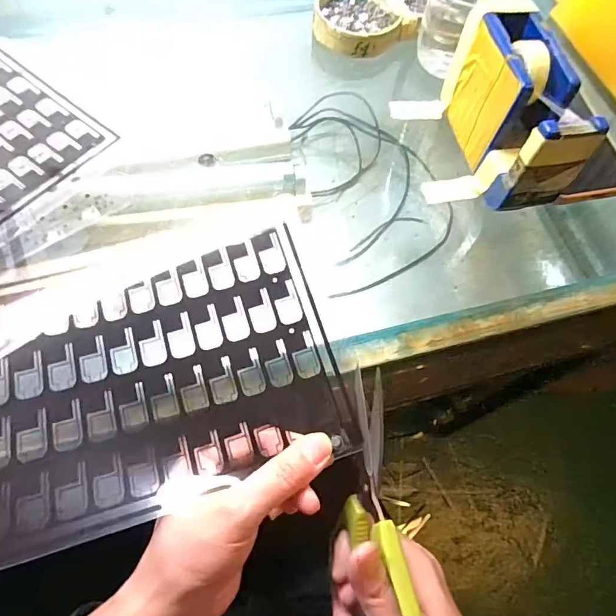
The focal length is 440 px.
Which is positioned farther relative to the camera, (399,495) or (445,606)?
(399,495)

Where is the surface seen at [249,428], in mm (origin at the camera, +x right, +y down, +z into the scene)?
(-32, 68, 243)

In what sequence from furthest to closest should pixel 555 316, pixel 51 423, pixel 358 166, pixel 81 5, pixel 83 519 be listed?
pixel 81 5 → pixel 358 166 → pixel 555 316 → pixel 51 423 → pixel 83 519

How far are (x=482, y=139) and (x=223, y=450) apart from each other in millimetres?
286

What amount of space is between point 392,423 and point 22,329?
2.822 feet

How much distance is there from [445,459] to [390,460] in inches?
4.95

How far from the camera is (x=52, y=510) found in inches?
8.28

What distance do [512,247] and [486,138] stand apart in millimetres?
245

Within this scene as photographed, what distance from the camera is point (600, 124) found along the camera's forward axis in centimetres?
26.8

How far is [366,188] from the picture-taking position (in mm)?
567

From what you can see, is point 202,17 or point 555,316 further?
point 202,17

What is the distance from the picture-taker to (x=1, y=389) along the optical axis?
0.789ft

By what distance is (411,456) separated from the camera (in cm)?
99.2

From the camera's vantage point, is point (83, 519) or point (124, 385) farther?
point (124, 385)

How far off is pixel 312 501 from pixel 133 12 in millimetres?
747

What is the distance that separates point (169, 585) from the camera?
20.0cm

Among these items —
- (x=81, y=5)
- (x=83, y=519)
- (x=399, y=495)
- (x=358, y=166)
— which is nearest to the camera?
(x=83, y=519)

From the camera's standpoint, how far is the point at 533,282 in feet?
1.66

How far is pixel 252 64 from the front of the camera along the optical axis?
0.77 m

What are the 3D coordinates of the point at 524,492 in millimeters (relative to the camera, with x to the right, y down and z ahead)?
(497, 424, 975)

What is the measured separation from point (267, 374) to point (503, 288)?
13.91 inches

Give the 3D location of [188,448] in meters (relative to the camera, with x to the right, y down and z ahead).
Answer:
(-0.064, 0.076, 0.236)

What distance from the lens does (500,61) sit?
298 millimetres
